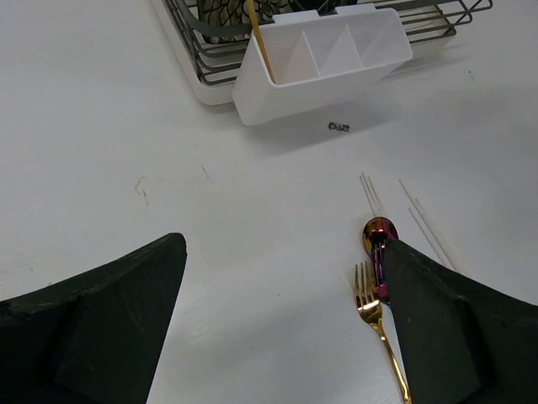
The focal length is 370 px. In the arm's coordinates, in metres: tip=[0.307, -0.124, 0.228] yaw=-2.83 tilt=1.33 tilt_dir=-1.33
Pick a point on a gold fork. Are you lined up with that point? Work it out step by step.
Gold fork: at (366, 293)
Going straight down, the gripper lands at: (227, 316)
Offset right in the picture ≈ 0.140 m
Offset up in the picture ≈ 0.028 m
Picture right, in the arm's axes = (cos(yaw), sin(yaw)) = (cos(-2.83), sin(-2.83)) = (-0.952, -0.307)
Picture up, in the arm's axes = (-sin(yaw), cos(yaw)) = (0.307, -0.952)
Move = offset right × picture right + offset up × picture up = 0.140 × (-0.952, -0.307) + 0.028 × (0.307, -0.952) = (-0.125, -0.070) m
New position = tip + move = (0.307, -0.124) + (-0.125, -0.070) = (0.182, -0.194) m
Length of the move = √((-0.125)² + (-0.070)²) = 0.143 m
Lined up (within 0.02 m)? 0.143 ≥ 0.02, so no
